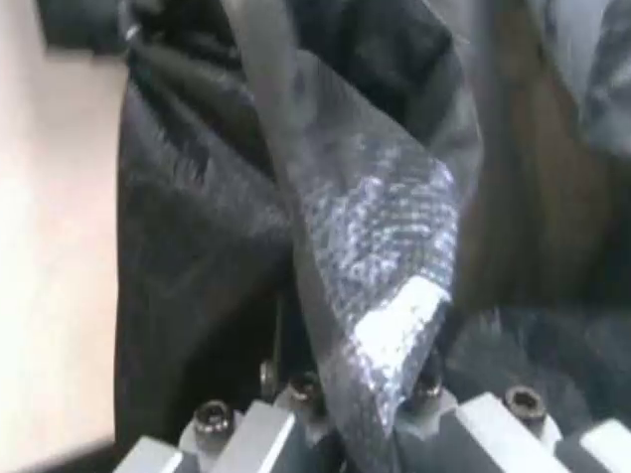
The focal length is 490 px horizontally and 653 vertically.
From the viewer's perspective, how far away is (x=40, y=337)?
45.5cm

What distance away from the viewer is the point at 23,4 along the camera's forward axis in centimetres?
32.8

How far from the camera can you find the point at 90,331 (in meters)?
0.480

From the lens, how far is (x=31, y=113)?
0.363 metres

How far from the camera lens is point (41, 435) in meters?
0.509

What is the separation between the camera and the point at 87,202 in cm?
41.8

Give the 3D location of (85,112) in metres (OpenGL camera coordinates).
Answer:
(-0.184, 0.075, -0.383)

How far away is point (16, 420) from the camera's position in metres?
0.486

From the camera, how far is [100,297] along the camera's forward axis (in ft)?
1.536

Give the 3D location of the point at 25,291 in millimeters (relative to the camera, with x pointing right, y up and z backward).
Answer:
(-261, -37, -428)

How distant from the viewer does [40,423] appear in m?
0.502
